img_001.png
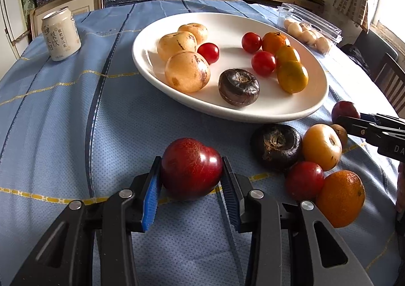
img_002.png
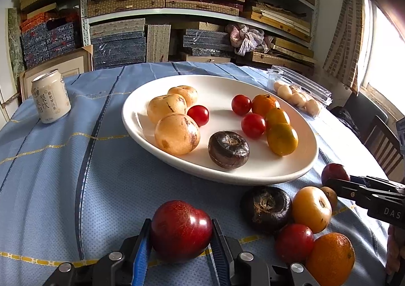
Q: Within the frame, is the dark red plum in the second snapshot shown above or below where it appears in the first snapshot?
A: below
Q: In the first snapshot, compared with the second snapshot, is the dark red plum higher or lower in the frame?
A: higher
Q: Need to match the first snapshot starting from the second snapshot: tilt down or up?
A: down
